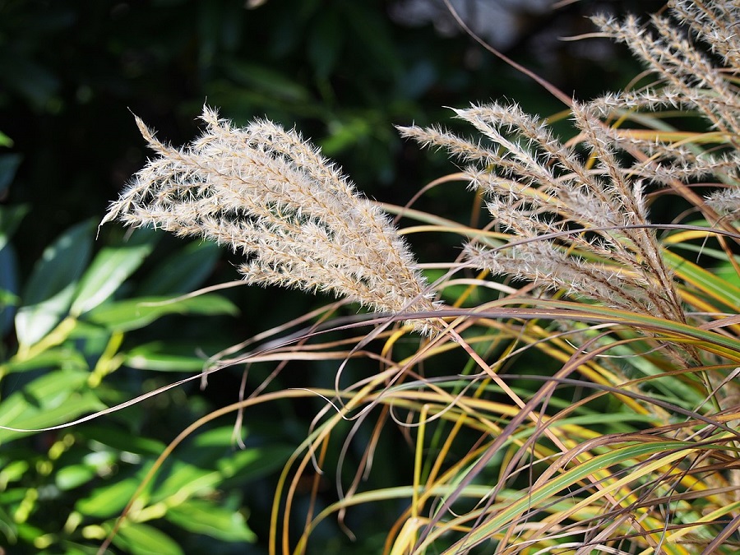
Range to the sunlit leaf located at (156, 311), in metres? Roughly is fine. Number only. 0.87
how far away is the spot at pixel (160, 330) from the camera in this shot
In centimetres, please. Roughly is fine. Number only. 119
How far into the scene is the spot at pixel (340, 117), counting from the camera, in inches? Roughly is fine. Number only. 48
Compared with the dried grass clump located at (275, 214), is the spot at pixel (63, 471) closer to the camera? no
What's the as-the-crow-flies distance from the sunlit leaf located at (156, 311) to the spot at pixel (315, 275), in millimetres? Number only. 342
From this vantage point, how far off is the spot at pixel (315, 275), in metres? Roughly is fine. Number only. 0.56
